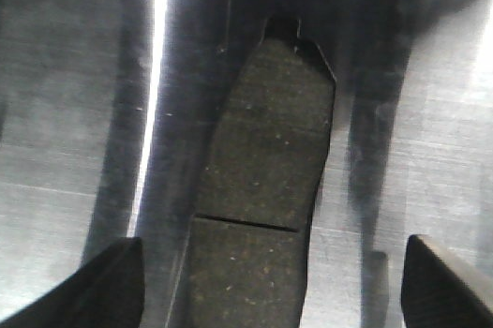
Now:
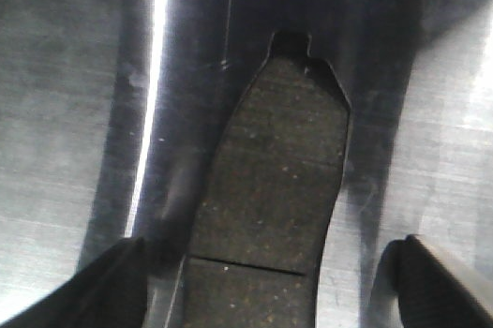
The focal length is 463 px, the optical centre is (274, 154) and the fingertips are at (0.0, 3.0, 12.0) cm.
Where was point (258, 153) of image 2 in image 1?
[254, 122]
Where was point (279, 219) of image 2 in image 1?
[273, 181]
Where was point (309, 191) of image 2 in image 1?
[299, 156]
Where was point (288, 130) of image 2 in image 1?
[280, 102]
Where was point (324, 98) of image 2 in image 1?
[312, 73]
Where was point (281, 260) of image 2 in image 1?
[275, 217]
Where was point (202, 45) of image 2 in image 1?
[204, 30]
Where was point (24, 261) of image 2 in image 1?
[44, 226]
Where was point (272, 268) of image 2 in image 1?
[268, 224]
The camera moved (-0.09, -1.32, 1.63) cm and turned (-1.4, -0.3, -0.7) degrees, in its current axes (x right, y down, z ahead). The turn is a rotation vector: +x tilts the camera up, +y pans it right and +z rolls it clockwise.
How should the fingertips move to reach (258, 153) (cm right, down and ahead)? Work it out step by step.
Match in image 1: (254, 122)
Lens distortion: small
Corrected for the turn = (254, 122) rotated by (1.4, 0.3, 0.7) degrees = (257, 110)
Parallax in y = 110 - 153 = -43 px
Pixels from centre = 110 - 154 = -44 px
Depth = (focal length · move down - pixels from centre · move ahead) / parallax = (463 · (-1.32) - (-44) · 1.63) / (-43) = (-611.16 - (-71.72)) / (-43) = -539.44 / (-43) = 12.5 cm
Right of the camera = (x - centre x) · depth / focal length = (258 - 274) · 12.5 / 463 = -0.4 cm
Down from the camera = (y - centre y) · depth / focal length = (153 - 154) · 12.5 / 463 = 0.0 cm
From the fingertips = (right, down, depth) - fingertips = (-0.4, 0.0, 12.5) - (0.0, 3.0, 12.0) = (-0.4, -3.0, 0.5) cm
Between the fingers? no
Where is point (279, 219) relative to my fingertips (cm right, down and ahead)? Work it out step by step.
Match in image 1: (273, 181)
Lens distortion: small
Corrected for the turn = (273, 181) rotated by (1.4, 0.3, 0.7) degrees = (275, 170)
Parallax in y = 170 - 219 = -49 px
Pixels from centre = 170 - 154 = 16 px
Depth = (focal length · move down - pixels from centre · move ahead) / parallax = (463 · (-1.32) - 16 · 1.63) / (-49) = (-611.16 - 26.08) / (-49) = -637.24 / (-49) = 13.0 cm
Right of the camera = (x - centre x) · depth / focal length = (279 - 274) · 13.0 / 463 = 0.1 cm
Down from the camera = (y - centre y) · depth / focal length = (219 - 154) · 13.0 / 463 = 1.8 cm
From the fingertips = (right, down, depth) - fingertips = (0.1, 1.8, 13.0) - (0.0, 3.0, 12.0) = (0.1, -1.2, 1.0) cm
Between the fingers? maybe
